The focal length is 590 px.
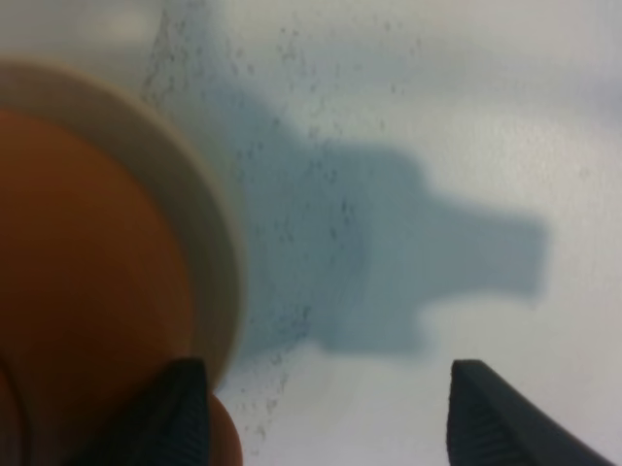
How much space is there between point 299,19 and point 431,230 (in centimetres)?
5.9

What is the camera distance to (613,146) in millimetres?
135

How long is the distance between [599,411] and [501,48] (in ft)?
0.312

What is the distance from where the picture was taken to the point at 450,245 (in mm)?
146

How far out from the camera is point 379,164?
0.143 metres

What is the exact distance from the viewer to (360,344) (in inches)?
6.22

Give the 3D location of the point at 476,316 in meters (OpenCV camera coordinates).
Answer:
(0.043, 0.022, 0.150)

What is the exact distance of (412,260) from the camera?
148 mm

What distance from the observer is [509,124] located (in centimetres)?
13.7

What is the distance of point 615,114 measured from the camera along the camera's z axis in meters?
0.133

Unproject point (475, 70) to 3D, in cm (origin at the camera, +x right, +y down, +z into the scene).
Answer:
(3.8, -3.6, 13.5)

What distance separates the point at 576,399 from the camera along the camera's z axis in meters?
0.153

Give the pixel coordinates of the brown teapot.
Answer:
(88, 292)
